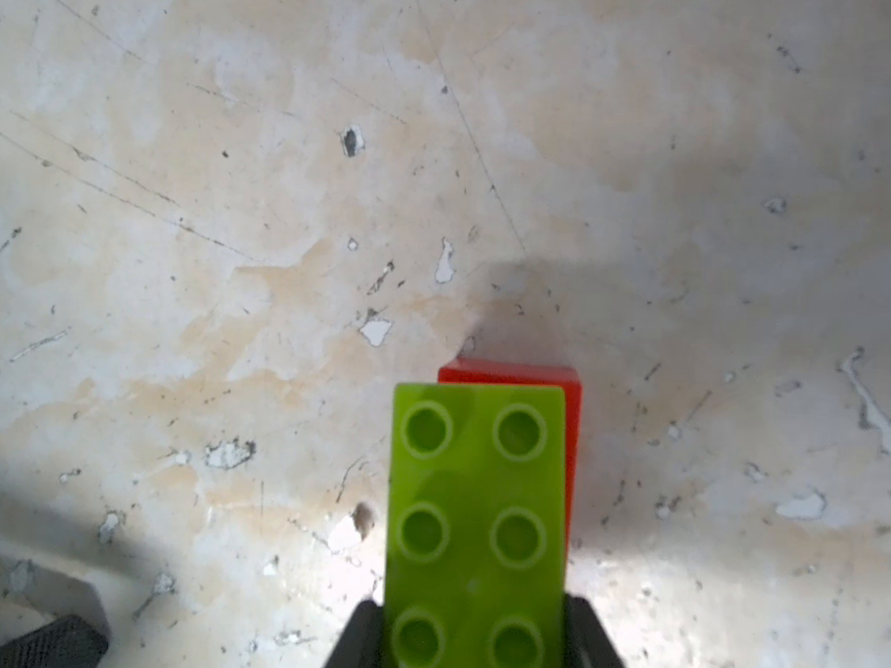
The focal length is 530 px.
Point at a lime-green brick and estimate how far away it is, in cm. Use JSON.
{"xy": [478, 441], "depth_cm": 8.8}
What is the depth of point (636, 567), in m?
0.13
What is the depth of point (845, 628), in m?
0.12
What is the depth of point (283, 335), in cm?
14.0
